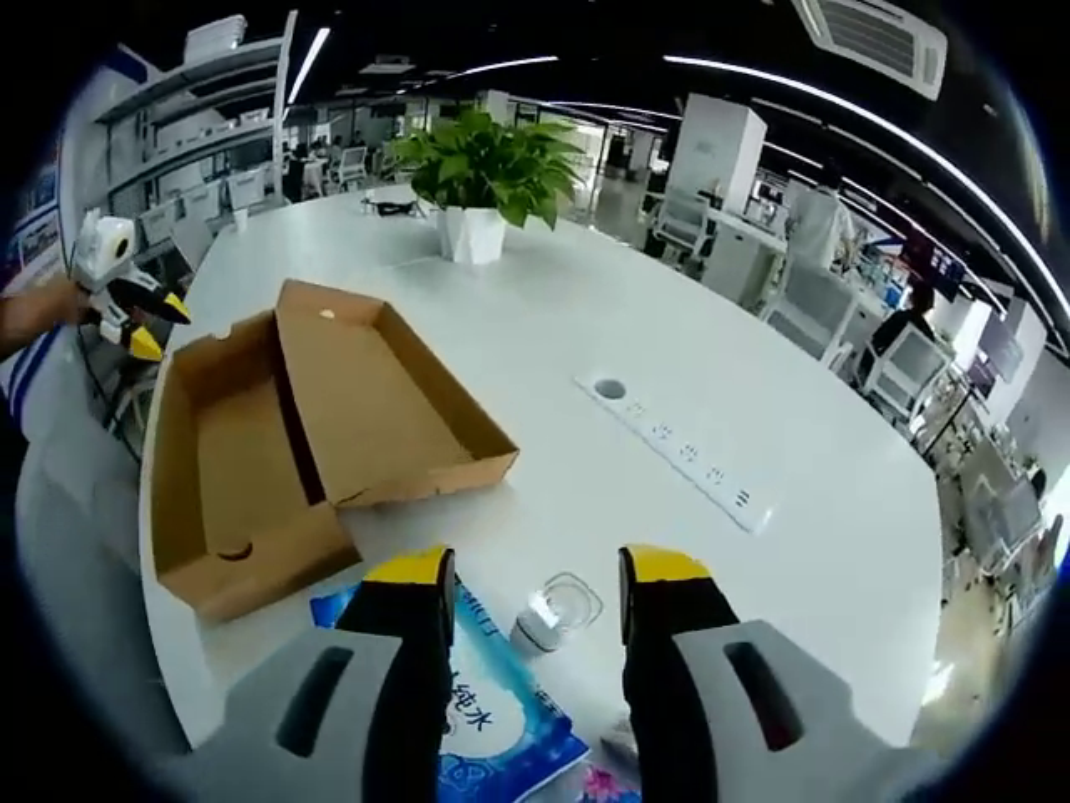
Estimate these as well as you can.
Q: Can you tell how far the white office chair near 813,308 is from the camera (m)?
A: 1.343 m
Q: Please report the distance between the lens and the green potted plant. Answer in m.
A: 0.541 m
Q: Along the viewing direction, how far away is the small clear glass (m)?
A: 0.137 m
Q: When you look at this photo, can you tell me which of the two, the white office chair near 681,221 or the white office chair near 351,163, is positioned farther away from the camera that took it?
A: The white office chair near 351,163
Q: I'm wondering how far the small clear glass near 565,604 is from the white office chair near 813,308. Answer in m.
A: 1.914 m
